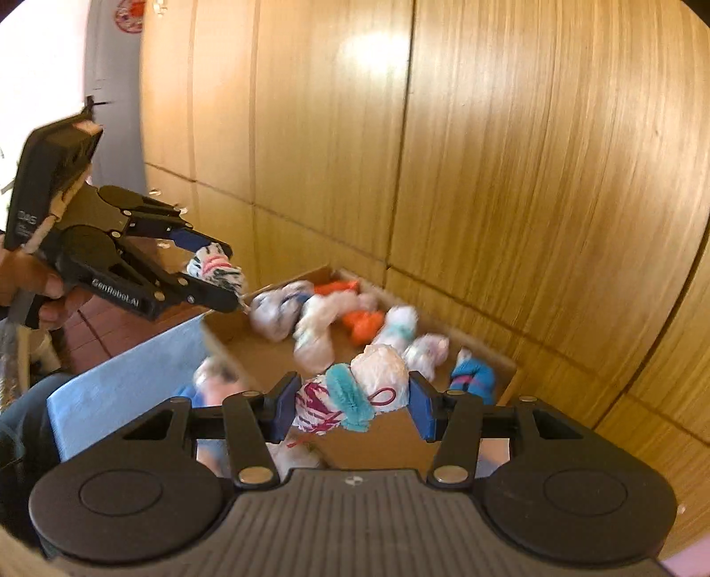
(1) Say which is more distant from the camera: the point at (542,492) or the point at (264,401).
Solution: point at (264,401)
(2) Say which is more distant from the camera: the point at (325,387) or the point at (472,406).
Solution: point at (325,387)
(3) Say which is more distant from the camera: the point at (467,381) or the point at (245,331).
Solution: point at (245,331)
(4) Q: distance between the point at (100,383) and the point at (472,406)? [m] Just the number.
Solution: 0.387
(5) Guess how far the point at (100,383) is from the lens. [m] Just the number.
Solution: 0.284
